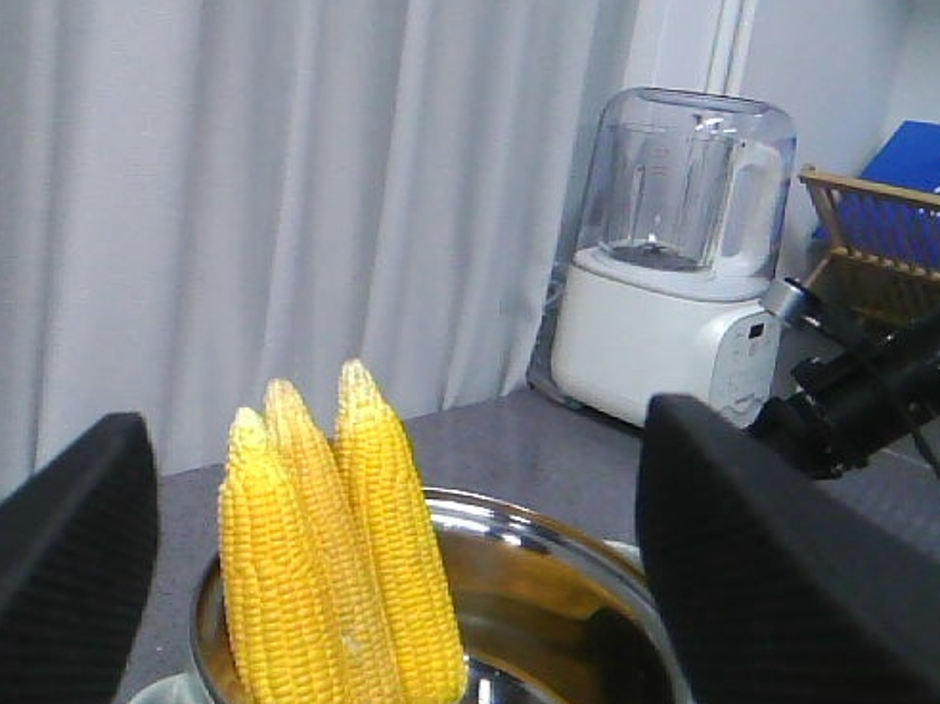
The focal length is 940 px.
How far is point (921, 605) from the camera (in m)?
0.071
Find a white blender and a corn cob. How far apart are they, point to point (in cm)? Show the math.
White blender: pixel (671, 270), depth ≈ 100.8 cm
Corn cob: pixel (372, 446), depth ≈ 50.3 cm
Offset across the image ≈ 31.7 cm
Depth offset = 100.8 - 50.3 = 50.5 cm
Total distance = √(offset across the image² + depth offset²) = √(31.7² + 50.5²) = 59.6 cm
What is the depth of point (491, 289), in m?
1.025
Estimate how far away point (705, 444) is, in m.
0.100
